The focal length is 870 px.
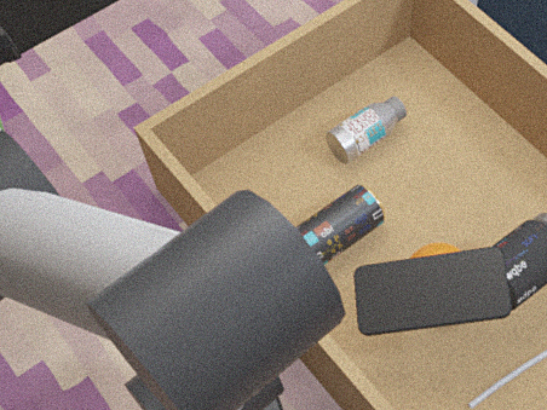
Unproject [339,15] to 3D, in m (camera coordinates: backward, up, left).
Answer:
(-1.017, 0.219, -0.077)

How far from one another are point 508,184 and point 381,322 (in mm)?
278

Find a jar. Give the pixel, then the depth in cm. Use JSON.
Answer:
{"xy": [536, 255], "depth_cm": 84.0}

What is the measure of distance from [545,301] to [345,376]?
276 millimetres

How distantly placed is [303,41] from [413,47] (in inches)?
7.59

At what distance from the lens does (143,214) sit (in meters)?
1.03

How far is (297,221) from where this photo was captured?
3.304 feet

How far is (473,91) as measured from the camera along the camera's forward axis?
108.3 centimetres

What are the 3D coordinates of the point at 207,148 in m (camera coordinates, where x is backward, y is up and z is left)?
(-1.036, 0.066, 0.077)

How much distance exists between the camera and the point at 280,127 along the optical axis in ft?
3.55

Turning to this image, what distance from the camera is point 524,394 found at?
872mm

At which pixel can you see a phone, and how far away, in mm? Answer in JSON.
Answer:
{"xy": [432, 292], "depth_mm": 837}

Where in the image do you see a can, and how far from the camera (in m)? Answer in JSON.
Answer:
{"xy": [343, 223], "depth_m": 0.943}

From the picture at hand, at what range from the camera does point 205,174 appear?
105.3 cm

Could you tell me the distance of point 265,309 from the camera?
43.8 centimetres

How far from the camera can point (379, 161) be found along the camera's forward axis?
1042 millimetres
